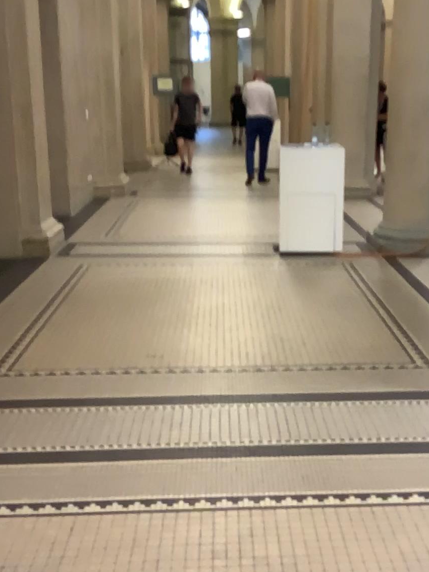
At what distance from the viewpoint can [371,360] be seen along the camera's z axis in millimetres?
4295

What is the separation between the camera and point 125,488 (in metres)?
3.01

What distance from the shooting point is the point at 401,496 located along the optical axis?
2.90 meters

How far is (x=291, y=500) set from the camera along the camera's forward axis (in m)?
2.90

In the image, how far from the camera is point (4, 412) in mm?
3715

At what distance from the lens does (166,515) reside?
9.25 feet

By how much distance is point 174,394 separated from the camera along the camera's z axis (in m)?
3.89

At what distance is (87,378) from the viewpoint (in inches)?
161

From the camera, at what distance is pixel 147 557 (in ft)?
8.41

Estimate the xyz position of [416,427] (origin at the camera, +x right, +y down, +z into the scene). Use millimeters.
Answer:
(886, 624, 3452)
